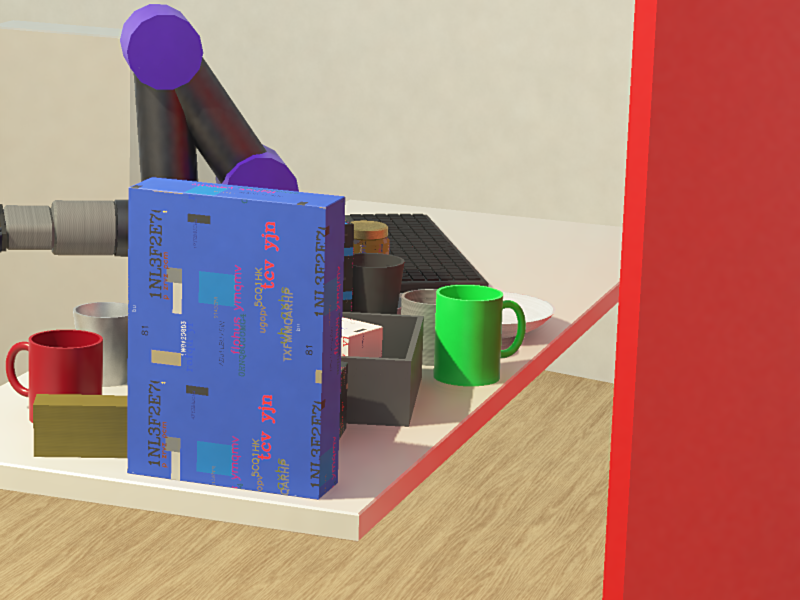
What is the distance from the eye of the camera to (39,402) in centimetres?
253.4

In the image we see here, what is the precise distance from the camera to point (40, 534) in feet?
16.015

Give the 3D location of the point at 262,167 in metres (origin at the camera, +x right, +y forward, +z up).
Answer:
(-0.164, 2.917, 0.158)

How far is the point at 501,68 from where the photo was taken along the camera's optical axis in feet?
19.956

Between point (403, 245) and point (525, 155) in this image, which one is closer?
point (403, 245)

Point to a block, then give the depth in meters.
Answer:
(80, 426), 2.533 meters

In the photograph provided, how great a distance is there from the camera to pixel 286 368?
2.412 meters

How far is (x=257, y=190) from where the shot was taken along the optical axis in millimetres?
2426

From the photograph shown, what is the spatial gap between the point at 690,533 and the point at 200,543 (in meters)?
2.371

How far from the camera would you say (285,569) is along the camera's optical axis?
473.2 cm

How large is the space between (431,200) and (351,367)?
3611 mm

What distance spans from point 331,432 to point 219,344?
143 mm

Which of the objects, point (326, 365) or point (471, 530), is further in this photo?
point (471, 530)

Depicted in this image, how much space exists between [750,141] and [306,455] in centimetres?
64.1

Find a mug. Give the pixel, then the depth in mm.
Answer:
(59, 364), 2618 mm

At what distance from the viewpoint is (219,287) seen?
241.5 cm

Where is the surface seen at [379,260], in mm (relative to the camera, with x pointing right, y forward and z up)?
(-25, 3012, 49)

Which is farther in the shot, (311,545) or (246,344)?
(311,545)

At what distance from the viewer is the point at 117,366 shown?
9.166ft
